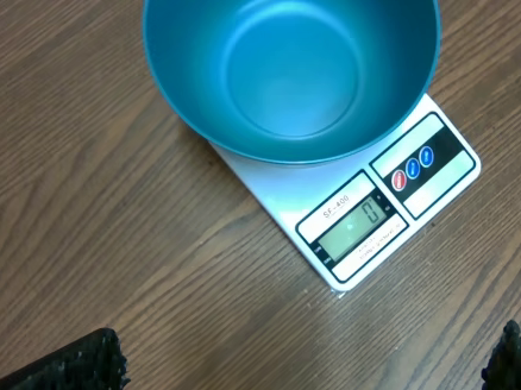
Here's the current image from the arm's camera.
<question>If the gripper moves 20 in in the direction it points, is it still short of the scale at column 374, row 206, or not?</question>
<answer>no</answer>
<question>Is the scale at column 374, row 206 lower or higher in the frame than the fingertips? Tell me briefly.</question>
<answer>The scale at column 374, row 206 is higher in the frame.</answer>
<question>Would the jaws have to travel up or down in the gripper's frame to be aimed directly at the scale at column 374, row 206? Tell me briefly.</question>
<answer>Move down.</answer>
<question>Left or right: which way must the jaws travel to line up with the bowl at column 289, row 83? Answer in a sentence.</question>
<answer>From the hand's current position, the bowl at column 289, row 83 is to the left.</answer>
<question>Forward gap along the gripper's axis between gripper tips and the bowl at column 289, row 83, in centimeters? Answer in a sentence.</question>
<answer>The forward offset of the bowl at column 289, row 83 from the gripper's fingertips along the gripper's pointing direction is 21.8 cm.</answer>
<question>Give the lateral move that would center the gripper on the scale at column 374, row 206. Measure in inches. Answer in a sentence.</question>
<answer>The left-right offset of the scale at column 374, row 206 with respect to the end effector is 1.8 in to the right.</answer>
